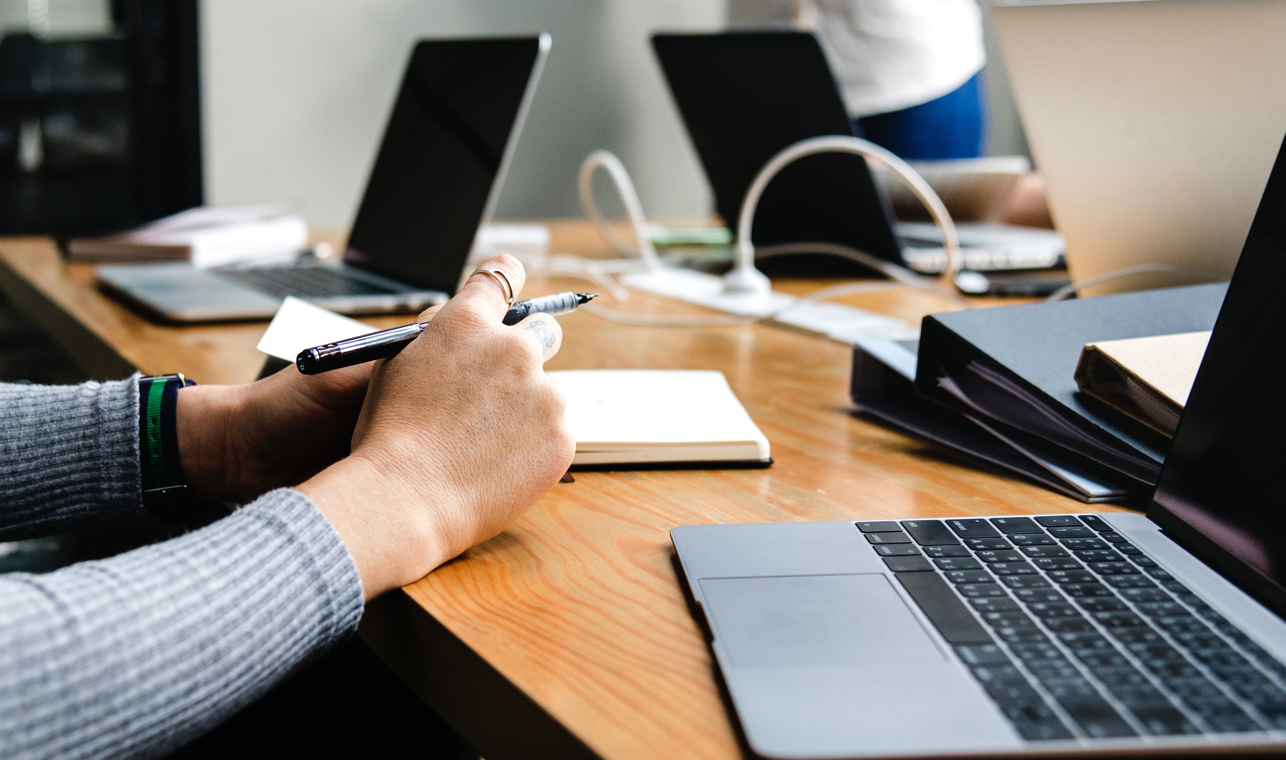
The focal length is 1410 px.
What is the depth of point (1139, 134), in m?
0.89
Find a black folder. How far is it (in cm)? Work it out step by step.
Pixel: (1044, 365)
Edges: (916, 376), (1212, 327)
Size in the image = √((1212 - 916)² + (376 - 327)²) = 300 px
Physical size ≈ 15.6 cm
Depth = focal length × physical size / size in the image = 1410 × 15.6 / 300 = 73.3 cm
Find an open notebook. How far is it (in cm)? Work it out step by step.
Pixel: (593, 402)
Edges: (269, 325), (767, 445)
Size in the image = √((767 - 269)² + (445 - 325)²) = 512 px
Physical size ≈ 26.9 cm
Depth = focal length × physical size / size in the image = 1410 × 26.9 / 512 = 74.1 cm
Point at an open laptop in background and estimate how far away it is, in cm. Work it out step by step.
Pixel: (395, 201)
Edges: (171, 320), (549, 42)
Size in the image = √((549 - 171)² + (320 - 42)²) = 469 px
Physical size ≈ 36.4 cm
Depth = focal length × physical size / size in the image = 1410 × 36.4 / 469 = 109.4 cm
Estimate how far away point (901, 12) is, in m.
1.52
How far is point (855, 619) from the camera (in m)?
0.55
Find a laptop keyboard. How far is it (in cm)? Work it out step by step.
Pixel: (304, 282)
Edges: (219, 273), (396, 291)
Size in the image = √((396 - 219)² + (291 - 273)²) = 178 px
Physical size ≈ 14.1 cm
Depth = focal length × physical size / size in the image = 1410 × 14.1 / 178 = 111.7 cm
